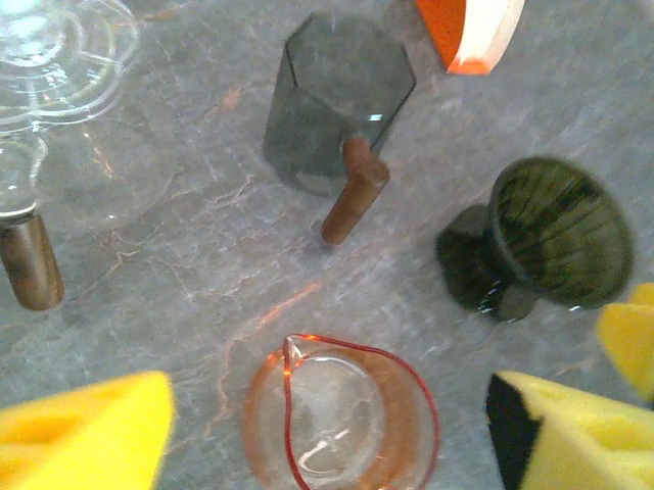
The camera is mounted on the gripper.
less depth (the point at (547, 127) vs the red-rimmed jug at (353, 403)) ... red-rimmed jug at (353, 403)
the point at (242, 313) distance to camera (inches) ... 11
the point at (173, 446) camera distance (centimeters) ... 24
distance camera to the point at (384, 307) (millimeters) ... 299
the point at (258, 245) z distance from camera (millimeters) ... 292
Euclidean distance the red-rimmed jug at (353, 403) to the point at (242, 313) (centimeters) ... 10
